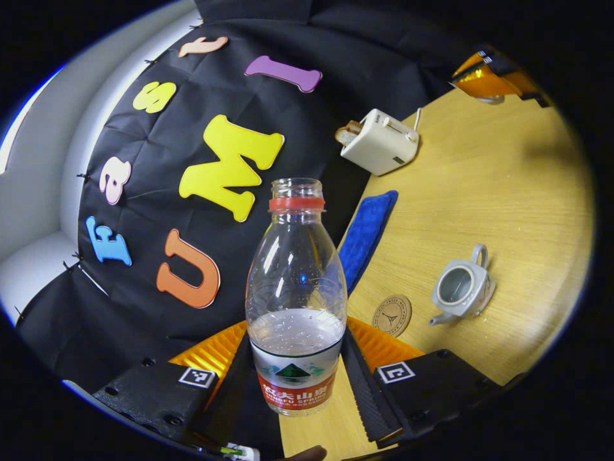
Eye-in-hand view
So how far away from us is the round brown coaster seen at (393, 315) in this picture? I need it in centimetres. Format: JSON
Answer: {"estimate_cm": 29.1}
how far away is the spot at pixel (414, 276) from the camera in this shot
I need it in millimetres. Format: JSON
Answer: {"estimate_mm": 300}
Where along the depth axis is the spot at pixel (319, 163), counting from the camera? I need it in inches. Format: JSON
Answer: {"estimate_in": 24.7}
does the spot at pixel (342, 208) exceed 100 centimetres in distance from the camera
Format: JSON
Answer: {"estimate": false}
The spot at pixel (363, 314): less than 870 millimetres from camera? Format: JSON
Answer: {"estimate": true}
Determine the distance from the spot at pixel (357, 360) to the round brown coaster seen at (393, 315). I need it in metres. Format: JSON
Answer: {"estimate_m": 0.256}
